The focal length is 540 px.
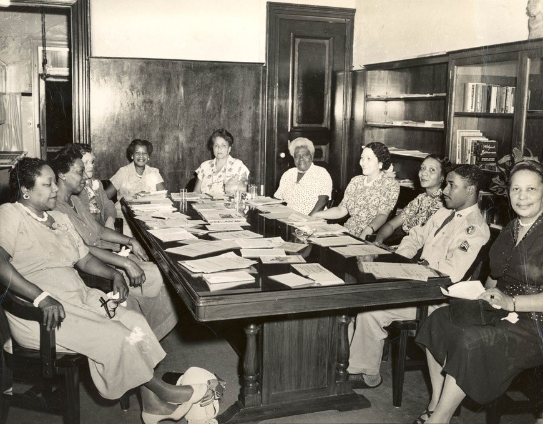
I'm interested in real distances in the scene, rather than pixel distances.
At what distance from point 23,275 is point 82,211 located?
1.04 m

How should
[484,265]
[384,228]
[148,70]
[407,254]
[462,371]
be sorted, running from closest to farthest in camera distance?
1. [462,371]
2. [484,265]
3. [407,254]
4. [384,228]
5. [148,70]

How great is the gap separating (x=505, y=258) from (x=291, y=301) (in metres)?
1.08

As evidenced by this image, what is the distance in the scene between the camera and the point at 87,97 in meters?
5.97

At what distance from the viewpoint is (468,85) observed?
4602mm

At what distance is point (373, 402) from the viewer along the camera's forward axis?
2803 mm

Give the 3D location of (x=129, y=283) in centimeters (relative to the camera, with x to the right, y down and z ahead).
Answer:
(-82, 42, 313)

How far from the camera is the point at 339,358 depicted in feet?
8.52

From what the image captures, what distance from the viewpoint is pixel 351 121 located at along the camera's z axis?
679 cm

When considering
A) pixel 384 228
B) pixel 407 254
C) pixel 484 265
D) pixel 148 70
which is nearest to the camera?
pixel 484 265

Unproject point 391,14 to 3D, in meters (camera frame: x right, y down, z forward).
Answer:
(1.34, -2.21, 6.05)

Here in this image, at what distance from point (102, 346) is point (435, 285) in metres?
1.44

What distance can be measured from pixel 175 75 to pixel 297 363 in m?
4.49

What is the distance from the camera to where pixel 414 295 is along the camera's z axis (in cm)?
228

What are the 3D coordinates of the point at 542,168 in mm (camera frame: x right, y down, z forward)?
(1239, -200, 2477)

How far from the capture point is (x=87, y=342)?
2293mm

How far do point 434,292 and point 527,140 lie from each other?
223 centimetres

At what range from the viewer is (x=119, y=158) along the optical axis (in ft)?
20.1

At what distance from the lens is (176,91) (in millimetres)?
6246

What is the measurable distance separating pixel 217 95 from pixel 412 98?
2294mm

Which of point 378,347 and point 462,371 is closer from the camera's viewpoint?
point 462,371

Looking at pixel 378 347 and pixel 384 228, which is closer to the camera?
pixel 378 347

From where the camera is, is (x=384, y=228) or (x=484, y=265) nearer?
(x=484, y=265)
